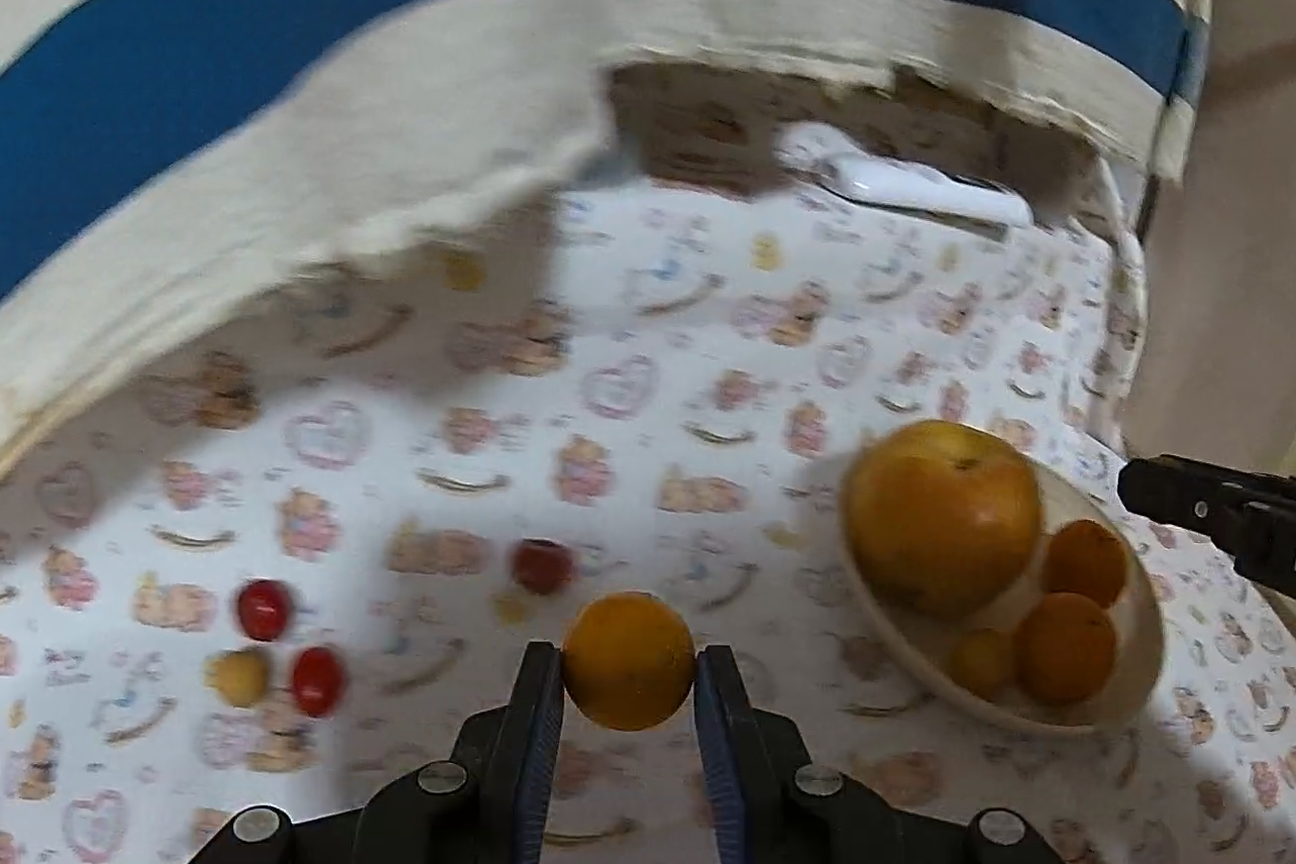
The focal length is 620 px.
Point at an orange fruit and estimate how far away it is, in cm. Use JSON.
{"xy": [627, 649], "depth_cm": 11.7}
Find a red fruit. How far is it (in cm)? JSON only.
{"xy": [262, 600], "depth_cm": 21.9}
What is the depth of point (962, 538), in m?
0.209
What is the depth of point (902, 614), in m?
0.241
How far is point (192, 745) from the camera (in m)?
0.186
